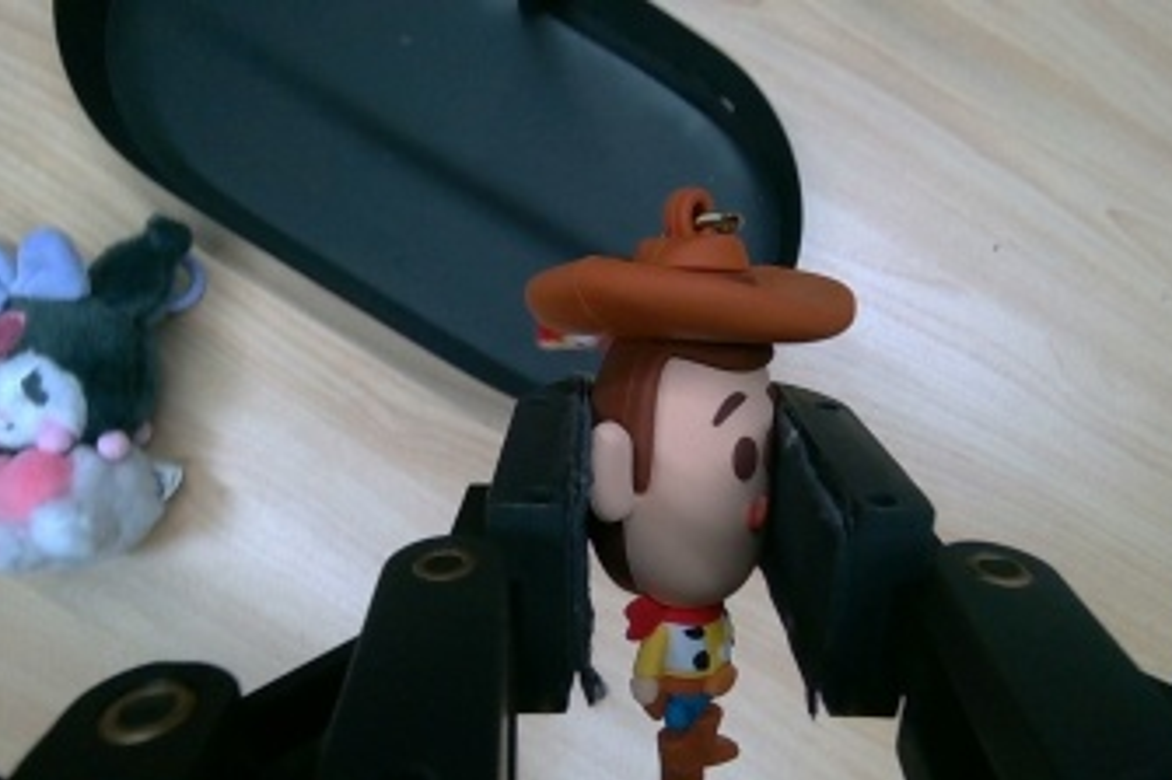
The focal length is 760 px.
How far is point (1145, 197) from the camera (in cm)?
31.9
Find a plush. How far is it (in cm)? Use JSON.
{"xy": [50, 365], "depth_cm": 25.0}
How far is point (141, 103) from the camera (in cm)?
30.0
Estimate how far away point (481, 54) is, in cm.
30.6
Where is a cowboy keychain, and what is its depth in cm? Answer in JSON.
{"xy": [690, 313], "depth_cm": 9.0}
